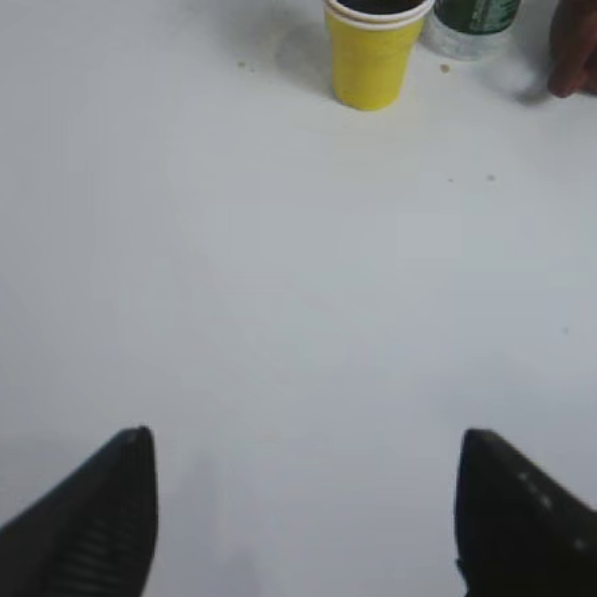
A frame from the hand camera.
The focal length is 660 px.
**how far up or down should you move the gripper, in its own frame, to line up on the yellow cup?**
Up by 7.4 cm.

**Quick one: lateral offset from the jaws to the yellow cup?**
Right by 4.5 cm.

